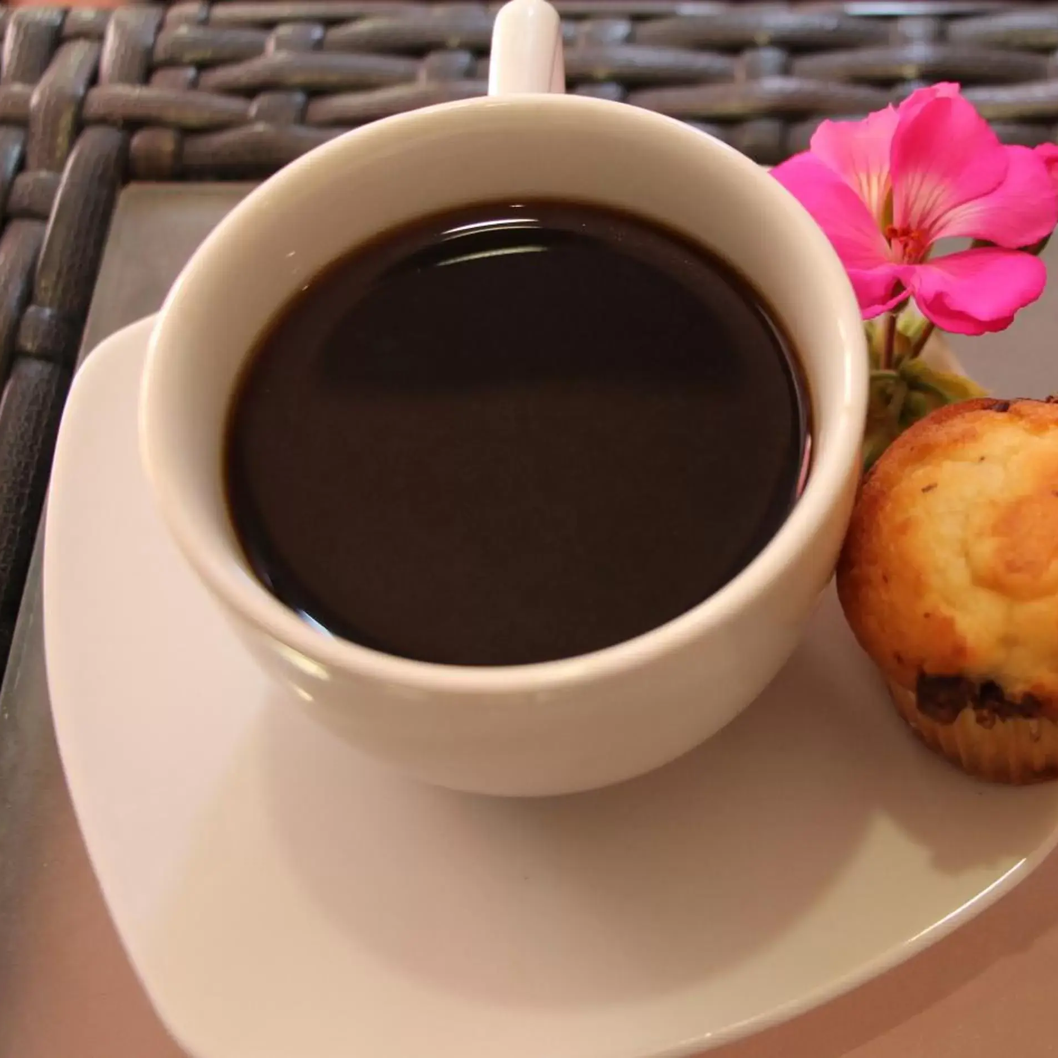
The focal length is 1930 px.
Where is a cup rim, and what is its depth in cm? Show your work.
Pixel: (547, 673)
Opposite edges: (150, 481), (864, 376)
Size in pixels = sqrt((864 - 150)**2 + (481 - 376)**2) = 722 px
Physical size ~ 8.8 cm
Distance from the camera = focal length * physical size / size in pixels = 1930 * 8.8 / 722 = 23.5 cm
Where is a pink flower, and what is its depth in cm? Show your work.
Pixel: (928, 205)
Opposite edges: (800, 155), (1045, 268)
Size in pixels = sqrt((1045 - 800)**2 + (268 - 155)**2) = 270 px
Physical size ~ 3.9 cm
Distance from the camera = focal length * physical size / size in pixels = 1930 * 3.9 / 270 = 27.9 cm
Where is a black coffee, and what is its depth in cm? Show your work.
Pixel: (514, 434)
Opposite edges: (227, 485), (800, 389)
Size in pixels = sqrt((800 - 227)**2 + (485 - 389)**2) = 581 px
Physical size ~ 8.1 cm
Distance from the camera = focal length * physical size / size in pixels = 1930 * 8.1 / 581 = 26.9 cm
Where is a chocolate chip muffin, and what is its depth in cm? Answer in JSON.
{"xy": [1033, 582], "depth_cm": 24.7}
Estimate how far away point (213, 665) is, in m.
0.274
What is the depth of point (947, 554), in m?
0.251
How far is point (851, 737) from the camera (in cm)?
27.1
